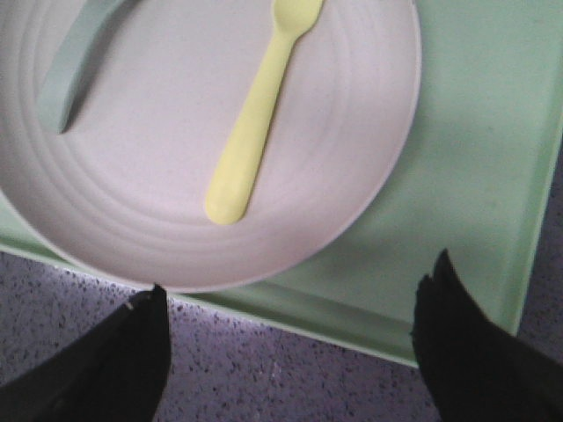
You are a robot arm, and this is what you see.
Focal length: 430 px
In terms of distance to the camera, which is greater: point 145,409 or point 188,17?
point 188,17
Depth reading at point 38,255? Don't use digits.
two hundred twenty-eight millimetres
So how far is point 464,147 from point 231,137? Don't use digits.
one hundred twenty-seven millimetres
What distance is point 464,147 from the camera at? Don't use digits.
two hundred thirty-eight millimetres
